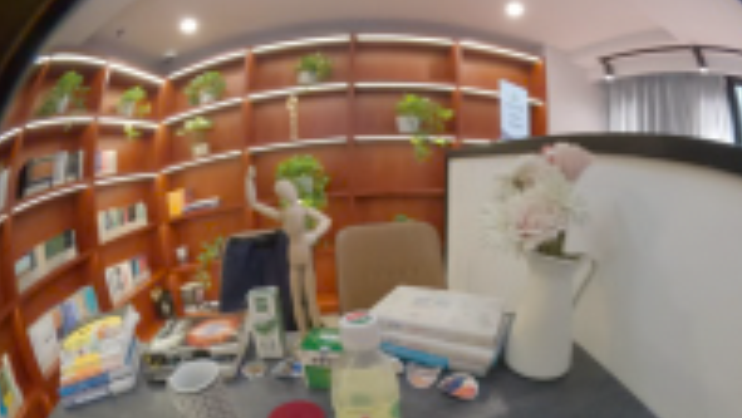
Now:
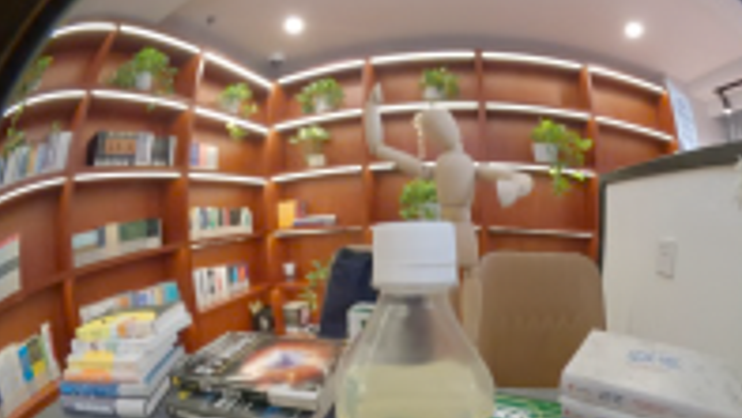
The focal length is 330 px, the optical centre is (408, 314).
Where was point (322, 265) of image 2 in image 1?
[210, 245]
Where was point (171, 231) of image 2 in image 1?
[84, 239]
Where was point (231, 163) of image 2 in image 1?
[127, 163]
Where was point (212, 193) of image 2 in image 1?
[113, 195]
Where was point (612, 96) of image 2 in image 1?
[483, 66]
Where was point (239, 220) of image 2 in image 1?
[135, 215]
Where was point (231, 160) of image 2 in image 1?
[127, 159]
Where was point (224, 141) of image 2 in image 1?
[121, 142]
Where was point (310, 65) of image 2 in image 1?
[198, 59]
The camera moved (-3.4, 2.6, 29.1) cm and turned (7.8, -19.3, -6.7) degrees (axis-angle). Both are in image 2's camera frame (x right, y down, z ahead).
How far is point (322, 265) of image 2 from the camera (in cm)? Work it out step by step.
Match in image 1: (210, 245)
Lens distortion: too large to triangulate
Depth by eye ≈ 241.0 cm
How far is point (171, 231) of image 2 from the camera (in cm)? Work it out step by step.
Match in image 1: (84, 239)
Lens distortion: too large to triangulate
Depth by eye ≈ 152.6 cm
